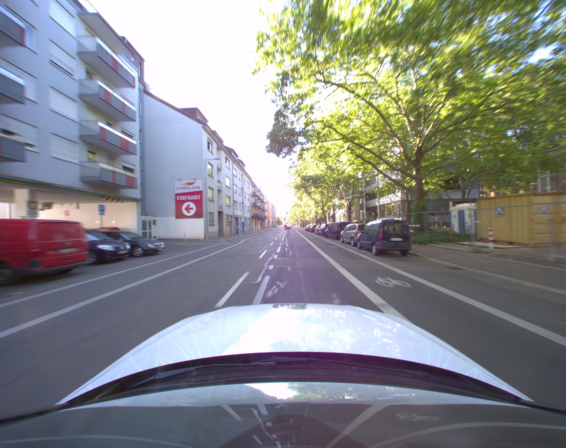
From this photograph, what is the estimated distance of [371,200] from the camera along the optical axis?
5377 cm

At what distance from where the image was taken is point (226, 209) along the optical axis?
3108 cm

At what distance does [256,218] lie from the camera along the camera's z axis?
58105mm

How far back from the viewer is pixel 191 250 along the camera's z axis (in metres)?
13.9

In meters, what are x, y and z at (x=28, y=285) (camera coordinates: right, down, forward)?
(-7.47, 1.78, 6.12)

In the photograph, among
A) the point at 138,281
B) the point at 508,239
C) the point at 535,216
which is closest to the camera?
the point at 138,281

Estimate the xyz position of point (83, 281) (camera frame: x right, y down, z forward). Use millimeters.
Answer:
(-6138, 1746, 6373)

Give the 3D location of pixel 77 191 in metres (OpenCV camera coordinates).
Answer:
(-14.07, -2.03, 14.21)

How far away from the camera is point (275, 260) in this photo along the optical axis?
8.95 metres

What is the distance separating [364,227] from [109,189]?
19.3 meters

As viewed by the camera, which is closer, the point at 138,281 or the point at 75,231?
the point at 138,281

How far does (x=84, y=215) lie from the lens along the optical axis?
19785mm

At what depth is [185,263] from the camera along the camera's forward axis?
8737 mm

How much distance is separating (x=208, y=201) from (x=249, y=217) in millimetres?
23835

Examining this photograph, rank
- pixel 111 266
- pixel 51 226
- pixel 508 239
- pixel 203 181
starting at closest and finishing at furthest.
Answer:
pixel 51 226 < pixel 111 266 < pixel 508 239 < pixel 203 181

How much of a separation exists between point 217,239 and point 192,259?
13.5 metres

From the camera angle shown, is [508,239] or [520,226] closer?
[520,226]

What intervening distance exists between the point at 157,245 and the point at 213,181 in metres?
15.0

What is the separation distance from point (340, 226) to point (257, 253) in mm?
12103

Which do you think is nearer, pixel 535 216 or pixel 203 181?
pixel 535 216

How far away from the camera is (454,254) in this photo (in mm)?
9502

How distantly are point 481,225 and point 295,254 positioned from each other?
37.6 feet

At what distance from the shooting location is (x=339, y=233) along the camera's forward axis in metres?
20.8
